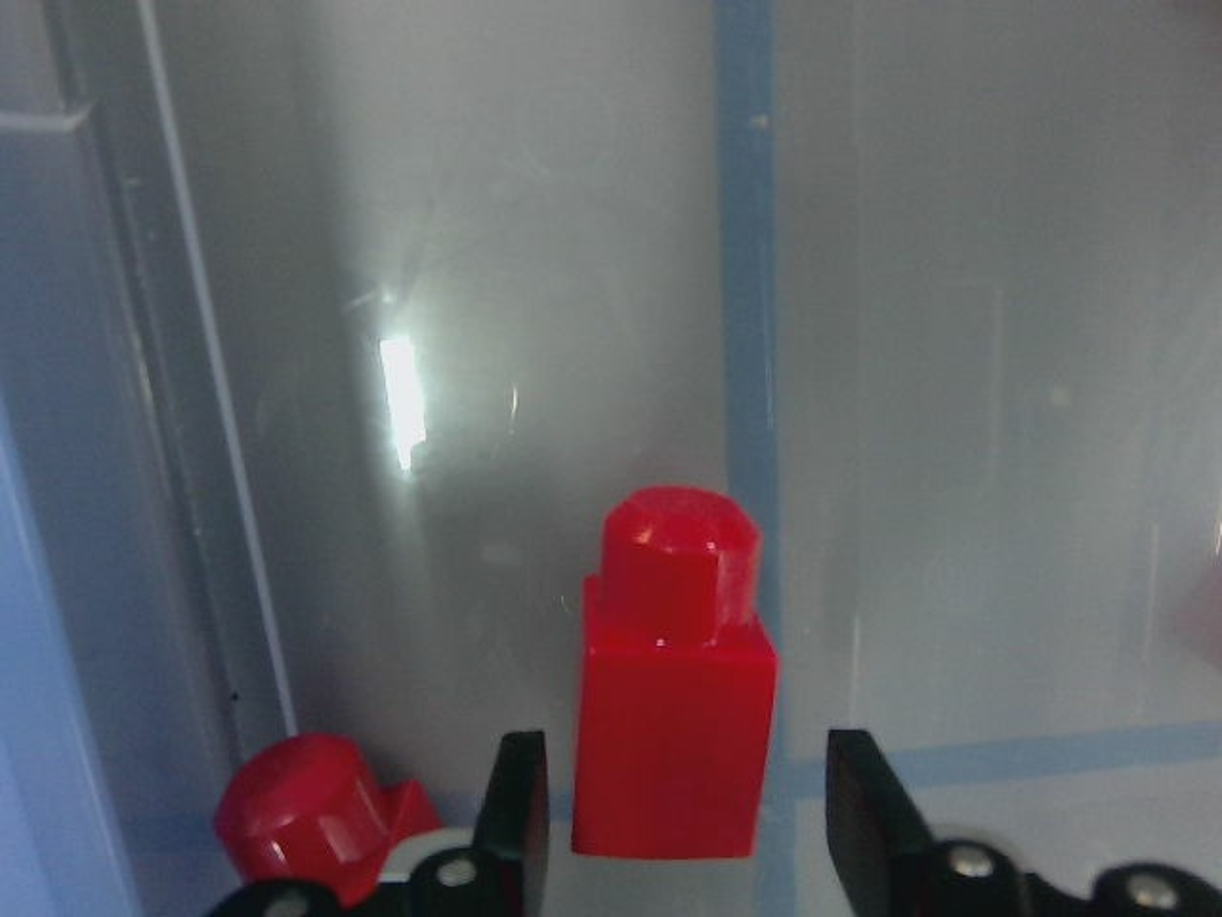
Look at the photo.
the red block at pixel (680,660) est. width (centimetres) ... 3
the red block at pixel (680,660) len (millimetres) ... 60
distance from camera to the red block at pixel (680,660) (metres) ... 0.14
